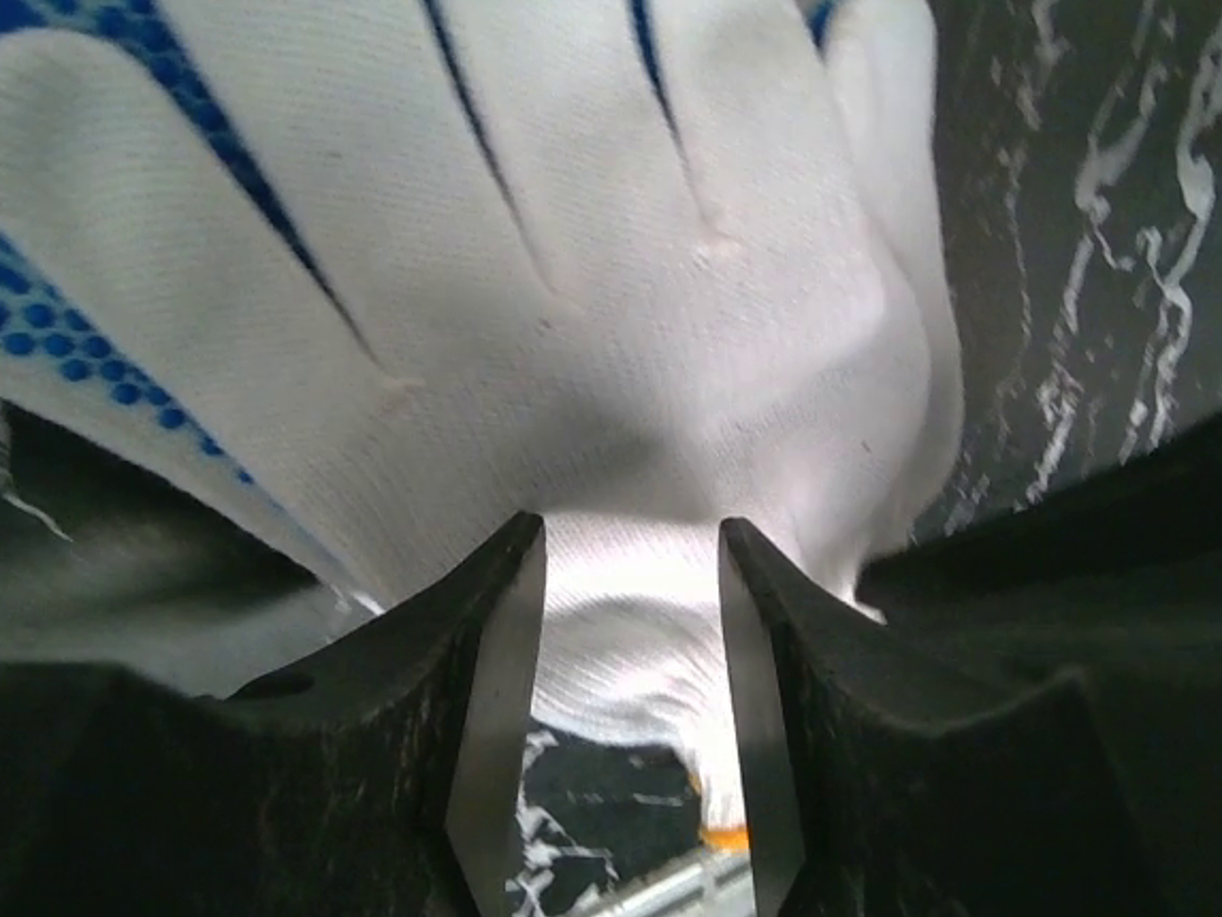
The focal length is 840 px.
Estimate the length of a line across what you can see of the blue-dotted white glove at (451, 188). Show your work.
True span ≈ 16.4 cm
Edge pixels: (160, 12), (937, 483)
Span in pixels = √((937 − 160)² + (483 − 12)²) = 909 px
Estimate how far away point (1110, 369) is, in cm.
24.5
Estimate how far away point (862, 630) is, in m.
0.091
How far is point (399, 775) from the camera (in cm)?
6.1
